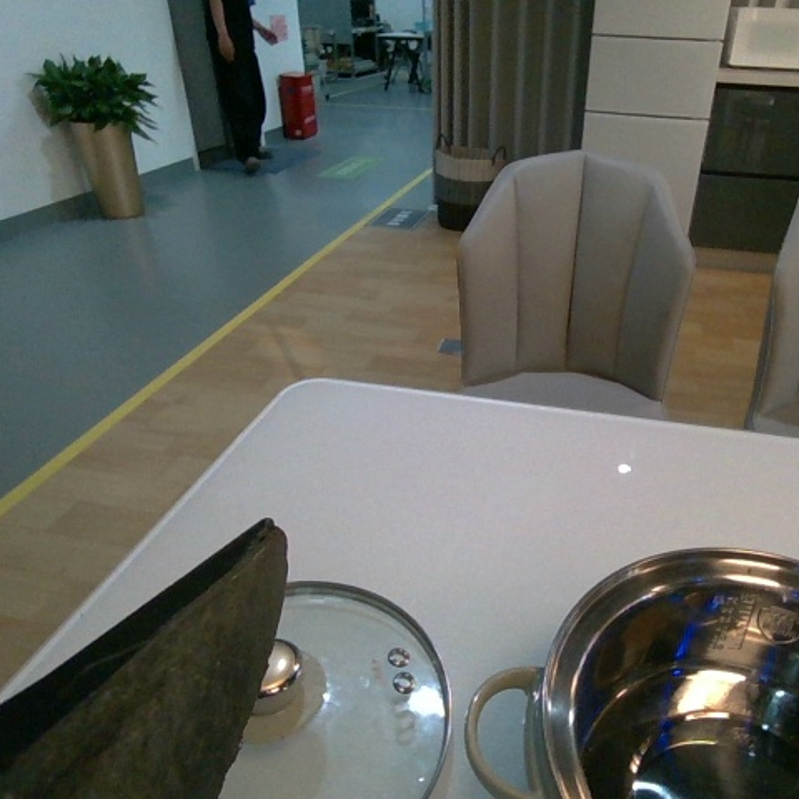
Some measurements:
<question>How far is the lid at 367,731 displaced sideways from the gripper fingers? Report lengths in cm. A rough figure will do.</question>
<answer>10 centimeters to the left</answer>
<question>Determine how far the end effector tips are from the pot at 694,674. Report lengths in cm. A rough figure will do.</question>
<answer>35 centimeters</answer>
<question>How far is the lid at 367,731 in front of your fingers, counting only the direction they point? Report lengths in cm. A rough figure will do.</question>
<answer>20 centimeters</answer>
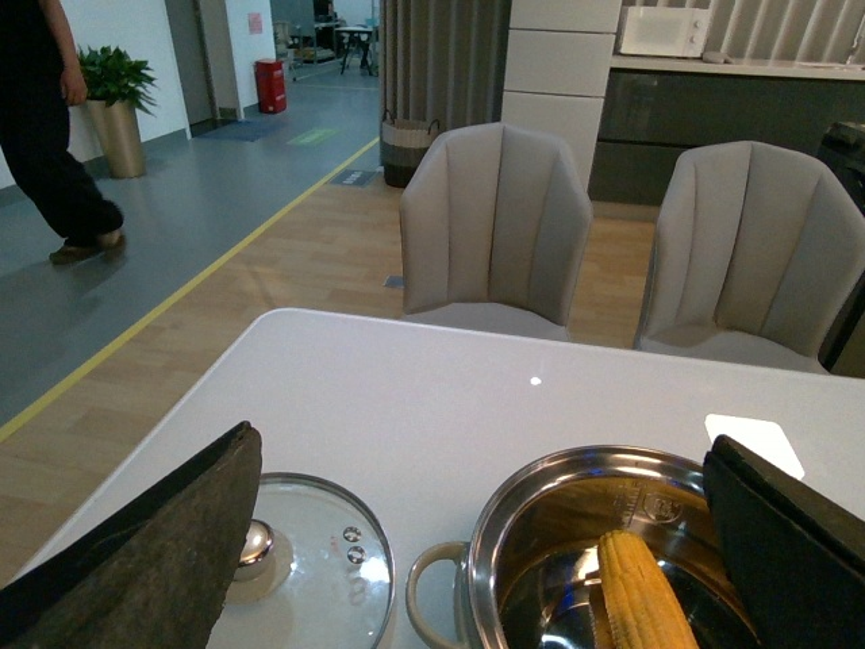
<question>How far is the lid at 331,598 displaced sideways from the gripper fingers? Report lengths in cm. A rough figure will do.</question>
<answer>9 centimeters to the left</answer>
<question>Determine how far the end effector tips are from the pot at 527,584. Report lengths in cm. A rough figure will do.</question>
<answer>33 centimeters</answer>
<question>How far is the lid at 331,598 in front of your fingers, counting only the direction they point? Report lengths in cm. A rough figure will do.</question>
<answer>20 centimeters</answer>
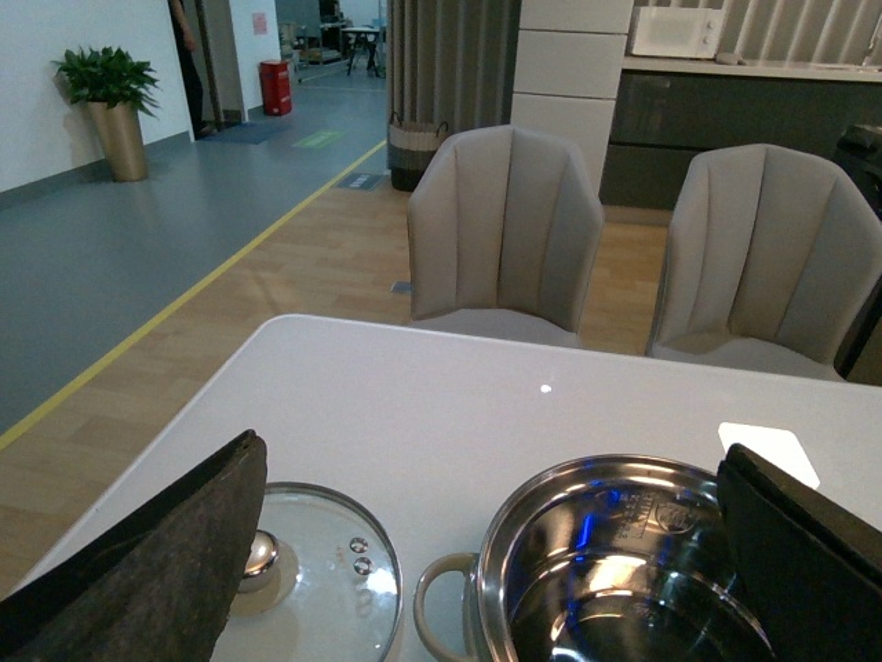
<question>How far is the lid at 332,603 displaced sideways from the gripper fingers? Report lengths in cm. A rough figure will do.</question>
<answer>10 centimeters to the left</answer>
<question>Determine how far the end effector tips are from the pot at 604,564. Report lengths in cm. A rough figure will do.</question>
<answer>36 centimeters</answer>
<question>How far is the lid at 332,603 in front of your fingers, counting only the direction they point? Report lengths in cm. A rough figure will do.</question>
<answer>21 centimeters</answer>
